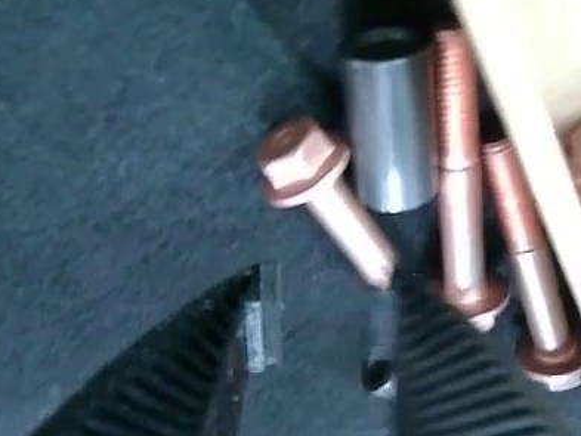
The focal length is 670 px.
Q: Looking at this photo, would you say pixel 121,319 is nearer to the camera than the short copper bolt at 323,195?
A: No
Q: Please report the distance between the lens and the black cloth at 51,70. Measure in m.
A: About 0.144 meters
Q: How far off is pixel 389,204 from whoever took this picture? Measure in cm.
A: About 14.2 centimeters
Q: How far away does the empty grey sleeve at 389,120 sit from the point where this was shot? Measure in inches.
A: About 5.2 inches
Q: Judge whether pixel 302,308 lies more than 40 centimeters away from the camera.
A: No
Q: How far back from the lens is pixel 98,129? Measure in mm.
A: About 150 millimeters
